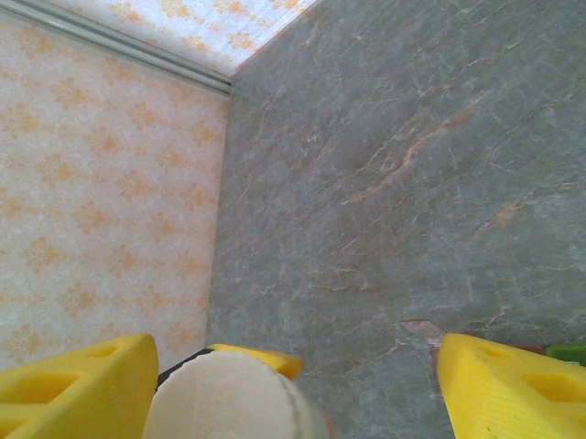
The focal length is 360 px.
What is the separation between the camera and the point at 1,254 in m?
0.557

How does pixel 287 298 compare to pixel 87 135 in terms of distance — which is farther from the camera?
pixel 87 135

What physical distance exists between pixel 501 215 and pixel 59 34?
0.747 meters

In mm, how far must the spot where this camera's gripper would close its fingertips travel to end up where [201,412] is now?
30

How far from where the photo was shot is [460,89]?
1.072 ft

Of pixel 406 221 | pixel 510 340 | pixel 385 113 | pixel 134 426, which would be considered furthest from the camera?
pixel 385 113

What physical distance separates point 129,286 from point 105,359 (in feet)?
2.151

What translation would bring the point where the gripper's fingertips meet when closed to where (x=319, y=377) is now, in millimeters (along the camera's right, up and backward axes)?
(26, -154, -325)

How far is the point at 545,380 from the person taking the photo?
0.070m

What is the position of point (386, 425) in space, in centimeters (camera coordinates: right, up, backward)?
(8.6, -19.9, -33.7)

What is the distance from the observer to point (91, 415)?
0.065 meters

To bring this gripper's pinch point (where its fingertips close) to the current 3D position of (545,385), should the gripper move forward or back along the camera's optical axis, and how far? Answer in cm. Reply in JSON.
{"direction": "back", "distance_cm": 2.2}

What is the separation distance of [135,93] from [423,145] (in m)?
0.586

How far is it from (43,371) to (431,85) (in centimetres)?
37.2

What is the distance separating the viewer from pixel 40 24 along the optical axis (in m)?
0.607

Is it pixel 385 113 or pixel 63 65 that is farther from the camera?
pixel 63 65

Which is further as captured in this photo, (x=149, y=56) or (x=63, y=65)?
(x=149, y=56)

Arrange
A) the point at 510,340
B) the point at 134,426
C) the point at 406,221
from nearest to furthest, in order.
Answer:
the point at 134,426 → the point at 510,340 → the point at 406,221

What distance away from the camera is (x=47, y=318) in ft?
1.921

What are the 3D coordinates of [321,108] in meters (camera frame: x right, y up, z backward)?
(0.034, 0.148, -0.490)

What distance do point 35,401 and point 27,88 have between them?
70.6cm

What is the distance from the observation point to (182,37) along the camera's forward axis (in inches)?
26.24

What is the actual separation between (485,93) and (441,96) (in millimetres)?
43

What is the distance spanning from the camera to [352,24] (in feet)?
1.521

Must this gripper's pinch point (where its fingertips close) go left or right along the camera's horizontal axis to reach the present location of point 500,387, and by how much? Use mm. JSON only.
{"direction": "right", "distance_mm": 38}

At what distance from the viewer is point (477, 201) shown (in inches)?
11.75

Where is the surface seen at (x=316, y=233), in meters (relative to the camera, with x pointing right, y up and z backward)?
(0.025, -0.022, -0.461)
